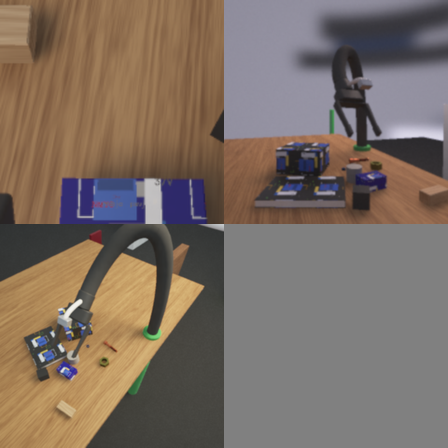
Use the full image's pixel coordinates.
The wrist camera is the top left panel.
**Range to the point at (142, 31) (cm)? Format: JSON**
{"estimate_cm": 31.6}

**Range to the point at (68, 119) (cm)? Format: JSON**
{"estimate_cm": 29.2}

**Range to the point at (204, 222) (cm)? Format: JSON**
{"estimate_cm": 23.6}

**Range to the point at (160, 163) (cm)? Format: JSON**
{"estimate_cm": 28.2}

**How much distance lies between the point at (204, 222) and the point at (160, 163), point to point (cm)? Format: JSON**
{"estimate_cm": 5.4}

